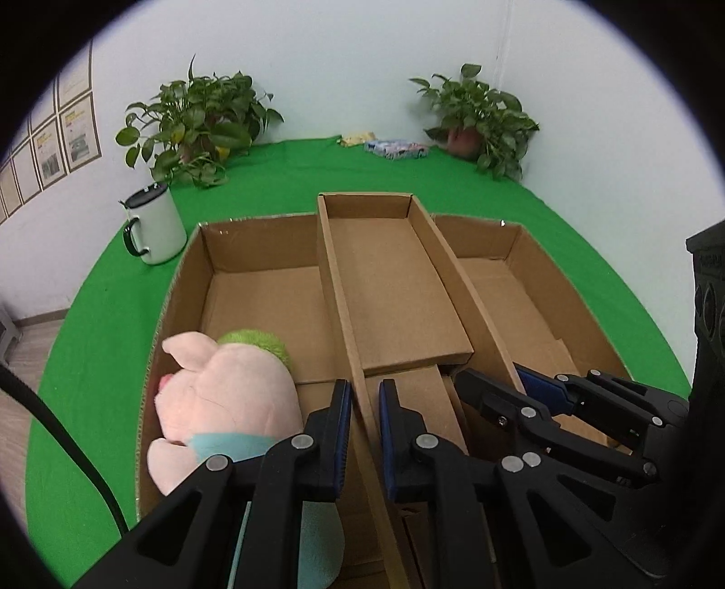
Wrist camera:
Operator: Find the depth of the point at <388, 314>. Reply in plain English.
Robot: Roughly 15.3 centimetres.
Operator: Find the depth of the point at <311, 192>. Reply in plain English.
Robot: Roughly 53.4 centimetres.
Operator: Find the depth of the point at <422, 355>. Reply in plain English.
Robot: Roughly 13.9 centimetres.
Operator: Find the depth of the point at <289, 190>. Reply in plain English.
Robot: Roughly 54.1 centimetres.
